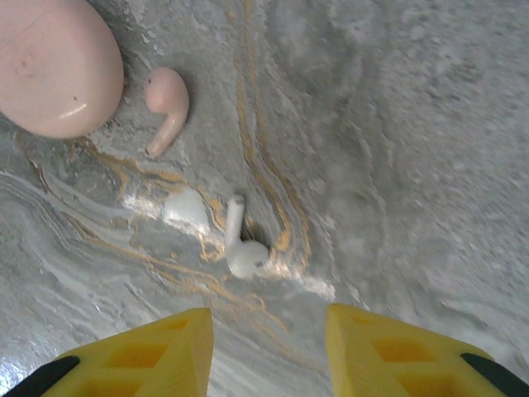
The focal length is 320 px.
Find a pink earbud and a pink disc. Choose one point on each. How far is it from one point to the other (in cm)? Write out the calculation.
Pink earbud: pixel (168, 101), depth ~ 10.8 cm
Pink disc: pixel (56, 66), depth ~ 10.0 cm
Difference across the image ~ 3.4 cm
Depth difference = 10.8 - 10.0 = 0.8 cm
Total distance = sqrt(difference across the image**2 + depth difference**2) = sqrt(3.4**2 + 0.8**2) = 3.5 cm
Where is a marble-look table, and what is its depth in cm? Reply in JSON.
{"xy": [413, 124], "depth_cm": 10.7}
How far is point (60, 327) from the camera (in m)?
0.17
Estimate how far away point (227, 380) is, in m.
0.16
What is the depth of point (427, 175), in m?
0.11
